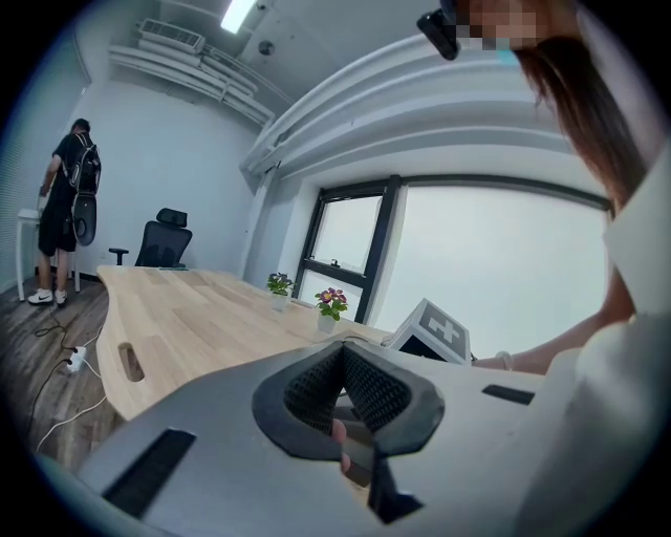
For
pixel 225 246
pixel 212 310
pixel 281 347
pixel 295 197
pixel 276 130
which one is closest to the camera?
pixel 281 347

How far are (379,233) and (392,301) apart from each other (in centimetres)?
52.9

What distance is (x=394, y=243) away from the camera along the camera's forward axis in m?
1.173

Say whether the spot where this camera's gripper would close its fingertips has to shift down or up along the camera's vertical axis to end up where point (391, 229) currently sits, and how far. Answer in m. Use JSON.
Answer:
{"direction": "up", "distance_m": 0.340}

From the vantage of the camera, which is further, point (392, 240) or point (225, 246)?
point (225, 246)

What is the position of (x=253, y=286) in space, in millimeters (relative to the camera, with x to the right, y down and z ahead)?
(-485, 116, 830)

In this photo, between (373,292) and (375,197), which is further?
(375,197)

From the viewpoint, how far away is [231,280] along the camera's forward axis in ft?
2.671

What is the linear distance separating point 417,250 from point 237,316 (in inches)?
44.66

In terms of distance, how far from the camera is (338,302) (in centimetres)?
51.6

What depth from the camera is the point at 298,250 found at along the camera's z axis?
5.602 feet

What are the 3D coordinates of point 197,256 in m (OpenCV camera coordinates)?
(-1.949, -0.139, 1.759)

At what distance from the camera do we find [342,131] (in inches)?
39.65

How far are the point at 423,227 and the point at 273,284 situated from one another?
1.064 meters

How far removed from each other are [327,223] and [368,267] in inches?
30.59

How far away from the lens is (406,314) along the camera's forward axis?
1069 mm

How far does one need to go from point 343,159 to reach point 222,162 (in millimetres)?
1819

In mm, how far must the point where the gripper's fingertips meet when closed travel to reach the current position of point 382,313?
1161

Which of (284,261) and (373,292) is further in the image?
(284,261)

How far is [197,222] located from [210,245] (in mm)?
364

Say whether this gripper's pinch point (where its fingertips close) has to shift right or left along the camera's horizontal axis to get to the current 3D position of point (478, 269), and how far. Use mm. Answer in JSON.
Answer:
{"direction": "right", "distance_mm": 880}

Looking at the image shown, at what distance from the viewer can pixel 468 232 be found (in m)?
0.869

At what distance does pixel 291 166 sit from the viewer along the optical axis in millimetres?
1727

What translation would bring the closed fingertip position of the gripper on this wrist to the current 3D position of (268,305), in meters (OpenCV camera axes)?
(-0.302, 0.113, 0.515)

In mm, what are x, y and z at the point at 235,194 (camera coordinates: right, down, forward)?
(-1507, -1052, 1953)

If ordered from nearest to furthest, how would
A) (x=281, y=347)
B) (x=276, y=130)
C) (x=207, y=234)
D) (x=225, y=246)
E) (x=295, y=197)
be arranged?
(x=281, y=347) < (x=276, y=130) < (x=295, y=197) < (x=207, y=234) < (x=225, y=246)

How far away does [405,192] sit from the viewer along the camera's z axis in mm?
1153
